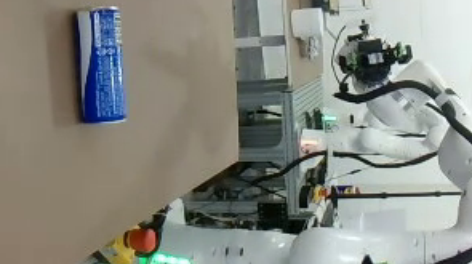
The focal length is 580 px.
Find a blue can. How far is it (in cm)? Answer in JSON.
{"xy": [101, 71], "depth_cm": 64.7}
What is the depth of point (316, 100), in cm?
322.1
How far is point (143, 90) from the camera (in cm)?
82.8
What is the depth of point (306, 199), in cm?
311.8
